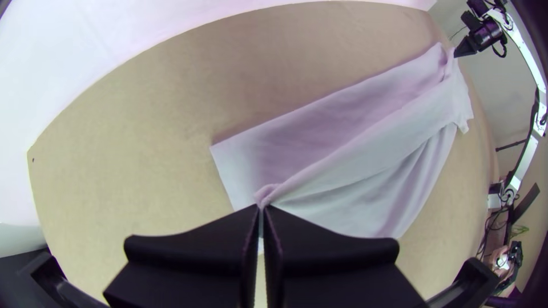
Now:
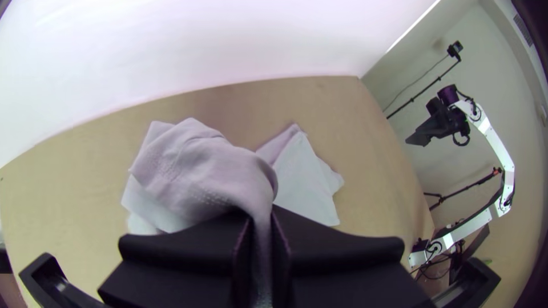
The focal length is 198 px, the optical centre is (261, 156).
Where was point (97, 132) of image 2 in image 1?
[190, 46]
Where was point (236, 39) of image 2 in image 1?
out of view
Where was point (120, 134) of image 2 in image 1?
[230, 44]
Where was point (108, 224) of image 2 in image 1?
[237, 169]
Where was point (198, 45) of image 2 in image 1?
out of view
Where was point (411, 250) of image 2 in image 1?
[487, 191]
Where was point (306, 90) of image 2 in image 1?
[400, 17]
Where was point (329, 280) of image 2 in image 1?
on the gripper
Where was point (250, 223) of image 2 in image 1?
on the gripper
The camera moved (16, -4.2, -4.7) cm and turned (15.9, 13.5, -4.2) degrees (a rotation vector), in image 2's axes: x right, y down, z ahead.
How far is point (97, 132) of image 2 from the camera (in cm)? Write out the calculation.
Match in image 1: (190, 46)
Lens distortion: too large to triangulate
Estimated depth ≈ 25.7 cm
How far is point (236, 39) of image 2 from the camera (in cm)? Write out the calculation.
Match in image 1: out of view, so can't triangulate
Estimated depth ≈ 32.7 cm
